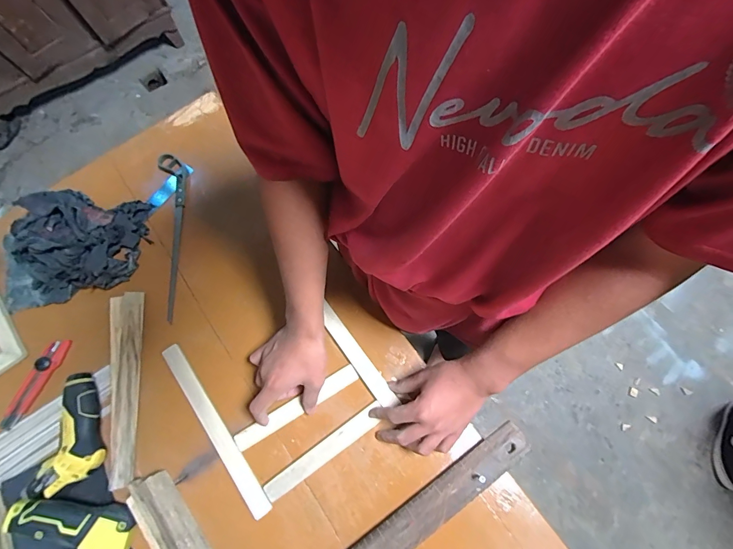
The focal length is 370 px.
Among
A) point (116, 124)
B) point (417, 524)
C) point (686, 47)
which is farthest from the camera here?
point (116, 124)

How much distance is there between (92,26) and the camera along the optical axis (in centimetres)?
150.2

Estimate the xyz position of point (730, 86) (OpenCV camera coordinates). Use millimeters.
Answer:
(157, -81, 159)

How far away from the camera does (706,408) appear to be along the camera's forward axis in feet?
4.14

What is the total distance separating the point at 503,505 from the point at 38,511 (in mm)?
627

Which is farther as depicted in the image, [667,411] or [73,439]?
[667,411]

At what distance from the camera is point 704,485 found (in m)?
1.20

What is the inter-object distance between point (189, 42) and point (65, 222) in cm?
160.1

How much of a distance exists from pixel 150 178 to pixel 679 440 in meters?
1.73

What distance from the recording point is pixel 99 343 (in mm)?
638

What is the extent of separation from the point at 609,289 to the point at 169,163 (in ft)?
2.44

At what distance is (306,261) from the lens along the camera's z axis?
0.45 meters

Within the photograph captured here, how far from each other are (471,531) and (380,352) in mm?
280

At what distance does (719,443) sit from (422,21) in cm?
168.3

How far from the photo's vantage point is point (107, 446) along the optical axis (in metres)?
0.55

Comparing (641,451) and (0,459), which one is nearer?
(0,459)

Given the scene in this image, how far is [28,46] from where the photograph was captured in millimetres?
1428

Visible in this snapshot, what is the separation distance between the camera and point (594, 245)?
0.838 feet

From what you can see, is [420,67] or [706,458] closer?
[420,67]

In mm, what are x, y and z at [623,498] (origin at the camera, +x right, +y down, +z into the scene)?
(831, 727, 1194)

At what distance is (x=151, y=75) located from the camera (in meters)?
1.83

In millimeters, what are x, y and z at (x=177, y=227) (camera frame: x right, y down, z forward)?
(-344, -85, 672)

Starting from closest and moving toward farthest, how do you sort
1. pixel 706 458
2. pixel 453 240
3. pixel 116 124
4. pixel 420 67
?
pixel 420 67 → pixel 453 240 → pixel 706 458 → pixel 116 124
